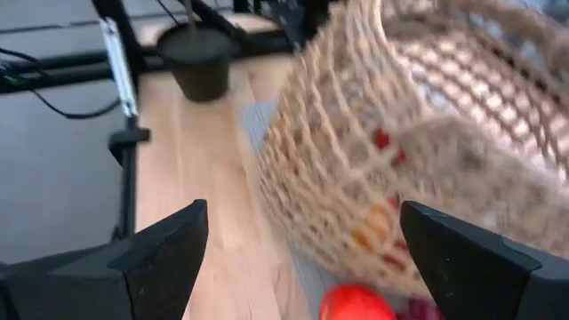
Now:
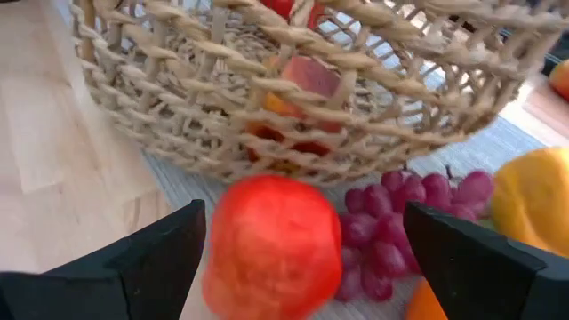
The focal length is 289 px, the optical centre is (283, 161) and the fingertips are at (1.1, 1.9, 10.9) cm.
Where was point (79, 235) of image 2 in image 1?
[249, 283]
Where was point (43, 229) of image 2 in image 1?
[233, 275]
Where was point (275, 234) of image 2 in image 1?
out of view
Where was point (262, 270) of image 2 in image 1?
out of view
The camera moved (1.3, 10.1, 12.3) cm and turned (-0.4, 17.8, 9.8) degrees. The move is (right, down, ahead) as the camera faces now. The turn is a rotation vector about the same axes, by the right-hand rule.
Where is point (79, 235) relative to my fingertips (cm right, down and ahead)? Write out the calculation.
In image 1: (249, 283)
Lens distortion: small
With the camera's turn undone = (249, 283) rotated by (0.4, -17.8, -9.8) degrees = (176, 302)
Shift in x = 176 − 79 = 97 px
Pixels from centre = 176 − 283 = -107 px
Depth = (focal length × move right − pixels from centre × move ahead) / shift = (289 × 1.3 − (-107) × 12.3) / 97 = (375.7 − (-1316.1)) / 97 = 1691.8 / 97 = 17.4 cm
Right of the camera = (x − centre x) × depth / focal length = (79 − 283) × 17.4 / 289 = -12.3 cm
Down from the camera = (y − centre y) × depth / focal length = (235 − 161) × 17.4 / 289 = 4.5 cm
Offset = (right, down, depth) − fingertips = (-12.3, 4.5, 17.4) − (1.1, 1.9, 10.9) = (-13.4, 2.6, 6.5) cm
If I closed now, would that point be between the fingertips? no
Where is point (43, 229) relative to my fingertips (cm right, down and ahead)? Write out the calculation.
In image 1: (233, 275)
Lens distortion: small
With the camera's turn undone = (233, 275) rotated by (0.4, -17.8, -9.8) degrees = (156, 299)
Shift in x = 156 − 43 = 113 px
Pixels from centre = 156 − 283 = -127 px
Depth = (focal length × move right − pixels from centre × move ahead) / shift = (289 × 1.3 − (-127) × 12.3) / 113 = (375.7 − (-1562.1)) / 113 = 1937.8 / 113 = 17.1 cm
Right of the camera ≈ -14.4 cm
Down from the camera ≈ 4.1 cm
Offset = (right, down, depth) − fingertips = (-14.4, 4.1, 17.1) − (1.1, 1.9, 10.9) = (-15.5, 2.2, 6.2) cm
If I closed now, would that point be between the fingertips? no
